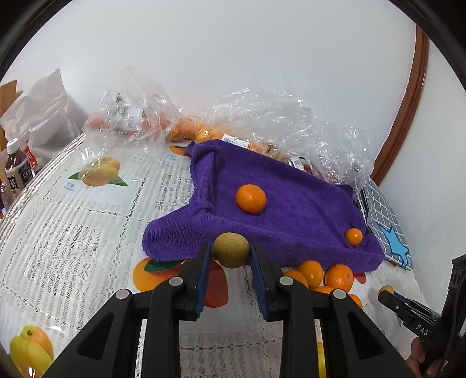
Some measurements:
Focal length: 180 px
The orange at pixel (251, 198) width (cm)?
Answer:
4.1
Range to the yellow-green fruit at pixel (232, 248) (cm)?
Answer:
11.5
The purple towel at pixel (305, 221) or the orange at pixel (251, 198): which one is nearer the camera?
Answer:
orange
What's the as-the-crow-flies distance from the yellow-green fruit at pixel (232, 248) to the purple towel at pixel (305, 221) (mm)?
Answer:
195
